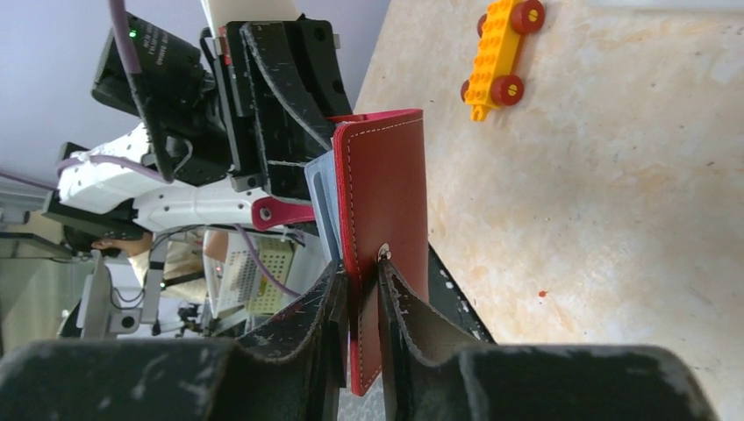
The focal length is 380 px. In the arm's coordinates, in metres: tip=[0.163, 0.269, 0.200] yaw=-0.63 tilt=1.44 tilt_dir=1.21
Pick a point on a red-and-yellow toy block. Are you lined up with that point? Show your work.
Red-and-yellow toy block: at (491, 89)
Going straight down, the gripper lands at: (643, 302)
Gap right in the image ≈ -0.061 m
Gap up in the image ≈ 0.197 m
Image right, in the arm's axes = (cos(yaw), sin(yaw)) = (cos(-0.63), sin(-0.63)) = (0.808, -0.589)
Image up, in the arm's axes = (-sin(yaw), cos(yaw)) = (0.589, 0.808)
Move = gap right × image right + gap up × image up = -0.061 × (0.808, -0.589) + 0.197 × (0.589, 0.808) = (0.067, 0.195) m
Target = tip + move = (0.163, 0.269) + (0.067, 0.195) = (0.230, 0.464) m
Distance to move = √(0.067² + 0.195²) = 0.206 m
Lined up (within 0.02 m)? 0.206 ≥ 0.02, so no
